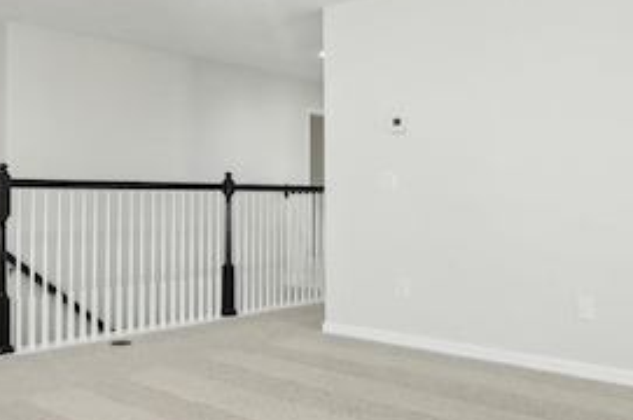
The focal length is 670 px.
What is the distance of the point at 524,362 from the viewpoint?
410 centimetres

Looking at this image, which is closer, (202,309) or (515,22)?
(515,22)

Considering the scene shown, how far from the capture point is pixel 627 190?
12.6ft

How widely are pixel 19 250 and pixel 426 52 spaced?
3.43m

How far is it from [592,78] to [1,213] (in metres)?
3.55

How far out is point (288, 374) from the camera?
369cm

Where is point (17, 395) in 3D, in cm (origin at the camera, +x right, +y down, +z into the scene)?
(-148, 91, 311)

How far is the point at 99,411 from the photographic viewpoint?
115 inches

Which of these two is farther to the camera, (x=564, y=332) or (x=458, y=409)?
(x=564, y=332)

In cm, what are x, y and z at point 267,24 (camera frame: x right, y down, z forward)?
(-44, -156, 558)

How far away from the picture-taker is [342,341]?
4.61 metres

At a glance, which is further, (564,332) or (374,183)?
(374,183)

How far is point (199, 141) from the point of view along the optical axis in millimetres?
6905

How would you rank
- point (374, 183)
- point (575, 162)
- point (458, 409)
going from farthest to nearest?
point (374, 183), point (575, 162), point (458, 409)

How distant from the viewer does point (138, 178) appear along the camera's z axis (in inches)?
247

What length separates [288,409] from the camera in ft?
10.1

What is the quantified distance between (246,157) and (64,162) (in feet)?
7.77

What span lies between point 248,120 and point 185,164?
1134 millimetres

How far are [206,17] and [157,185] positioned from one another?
4.91 feet

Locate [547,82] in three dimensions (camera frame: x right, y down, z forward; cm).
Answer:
(129, -73, 406)

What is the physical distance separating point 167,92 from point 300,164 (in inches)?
89.6

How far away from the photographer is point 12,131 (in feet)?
17.2

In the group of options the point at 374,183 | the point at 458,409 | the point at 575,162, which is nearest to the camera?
the point at 458,409
